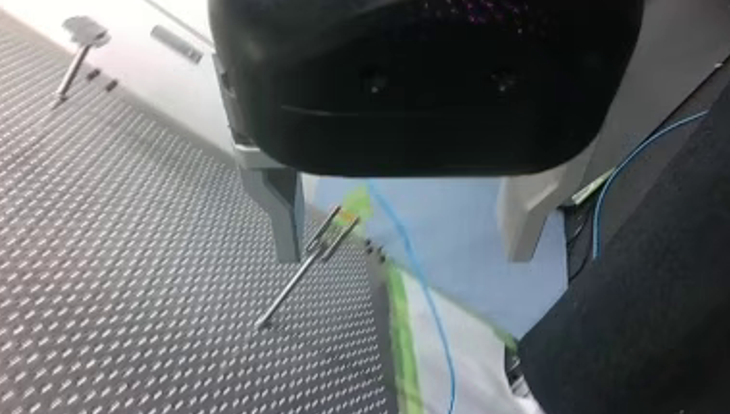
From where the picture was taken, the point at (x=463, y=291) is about 126 centimeters away.
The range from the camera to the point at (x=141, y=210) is 69 centimeters.
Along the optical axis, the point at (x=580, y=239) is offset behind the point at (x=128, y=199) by 78 centimeters.
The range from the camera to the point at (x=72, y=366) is 46 centimeters.
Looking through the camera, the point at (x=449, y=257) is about 131 centimeters away.
